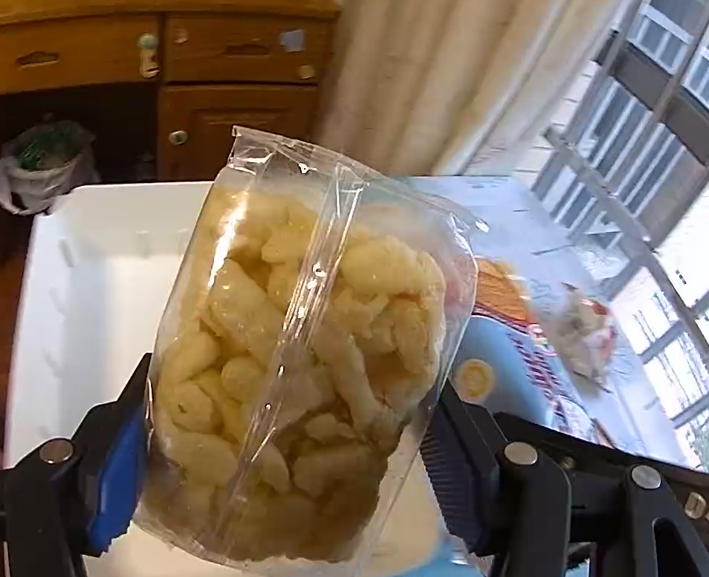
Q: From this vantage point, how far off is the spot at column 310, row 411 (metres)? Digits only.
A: 0.092
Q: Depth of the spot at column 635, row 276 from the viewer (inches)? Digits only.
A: 23.9
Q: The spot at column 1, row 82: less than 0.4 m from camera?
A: Nope.
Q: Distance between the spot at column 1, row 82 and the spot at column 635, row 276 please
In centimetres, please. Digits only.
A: 115.9
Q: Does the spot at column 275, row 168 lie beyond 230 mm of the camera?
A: Nope.
